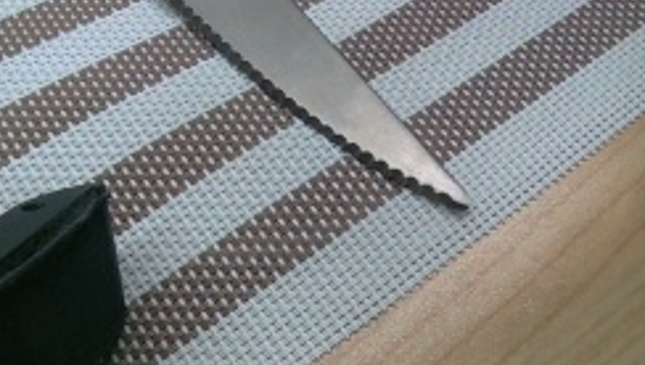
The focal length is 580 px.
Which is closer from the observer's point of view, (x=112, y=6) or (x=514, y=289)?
(x=514, y=289)

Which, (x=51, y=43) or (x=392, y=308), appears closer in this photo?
(x=392, y=308)

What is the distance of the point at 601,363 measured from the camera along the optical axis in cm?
8.8

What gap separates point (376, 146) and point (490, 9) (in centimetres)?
4.2

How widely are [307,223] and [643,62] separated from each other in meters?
0.07

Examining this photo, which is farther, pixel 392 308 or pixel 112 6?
pixel 112 6

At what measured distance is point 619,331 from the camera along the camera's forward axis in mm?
90

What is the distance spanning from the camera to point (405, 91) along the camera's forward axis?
0.11 m

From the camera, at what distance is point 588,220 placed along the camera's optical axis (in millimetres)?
98

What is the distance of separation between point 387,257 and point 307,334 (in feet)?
0.06

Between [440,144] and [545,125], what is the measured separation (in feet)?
0.07

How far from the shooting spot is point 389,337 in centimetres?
9.2

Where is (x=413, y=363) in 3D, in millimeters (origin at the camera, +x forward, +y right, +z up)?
(90, 15, -29)

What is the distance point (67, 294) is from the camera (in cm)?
7.1

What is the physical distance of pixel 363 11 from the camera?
0.398 feet

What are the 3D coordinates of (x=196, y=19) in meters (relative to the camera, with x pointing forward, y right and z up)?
(0.121, -0.025, 0.033)

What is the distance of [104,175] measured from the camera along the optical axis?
0.11 m

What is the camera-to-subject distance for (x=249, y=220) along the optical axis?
4.01 inches

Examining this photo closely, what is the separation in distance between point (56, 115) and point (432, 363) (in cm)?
8.4

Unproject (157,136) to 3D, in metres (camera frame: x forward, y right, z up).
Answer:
(0.111, -0.031, 0.009)
